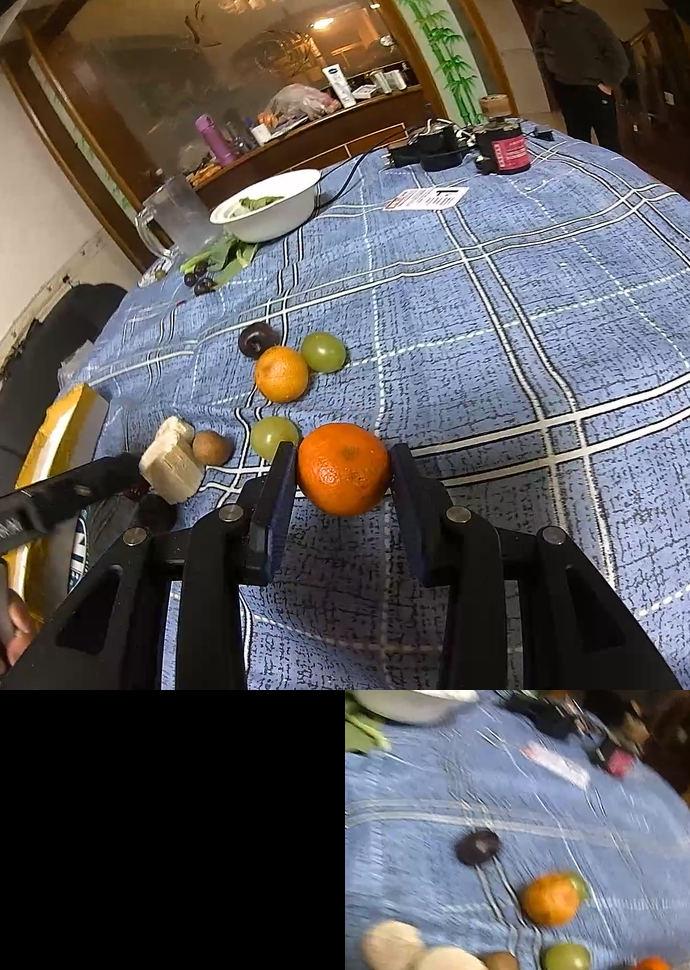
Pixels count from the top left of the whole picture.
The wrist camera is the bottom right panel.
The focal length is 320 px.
quick q: the spot at pixel x=385, y=702 under 20 cm from the cam?

Nope.

How far does the spot at pixel x=441, y=720 lie from the point of view of this shot, in cm? Answer in a sentence.

I'd say 36.9 cm.

Depth to the spot at pixel x=447, y=706, please. Measure in cm. Answer in a sentence.

The camera is 33.1 cm from the spot at pixel x=447, y=706.

Compute the depth of the spot at pixel x=552, y=735 in camera coordinates. Measure in cm. Tell me briefly.

Roughly 47.3 cm.

The spot at pixel x=539, y=945 to the spot at pixel x=552, y=735, how far, in cm? Tell me briefly.

Roughly 36.0 cm.

Length of the straight line joining the spot at pixel x=434, y=709 and the spot at pixel x=385, y=702, in cm? Answer in a sentence.

I get 5.2 cm.

Under 40 cm from the camera, the spot at pixel x=539, y=945?

Yep.

